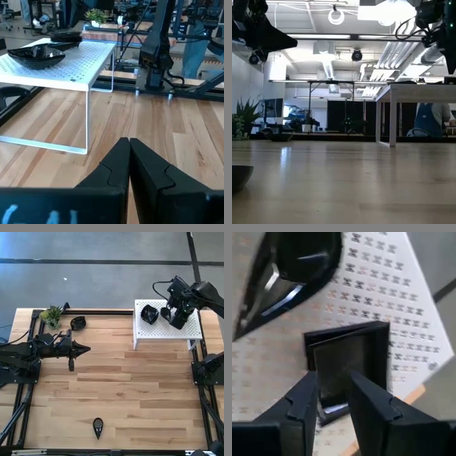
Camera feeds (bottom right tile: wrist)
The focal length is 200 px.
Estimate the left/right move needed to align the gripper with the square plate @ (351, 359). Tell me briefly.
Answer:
Around 2.3 cm to the right.
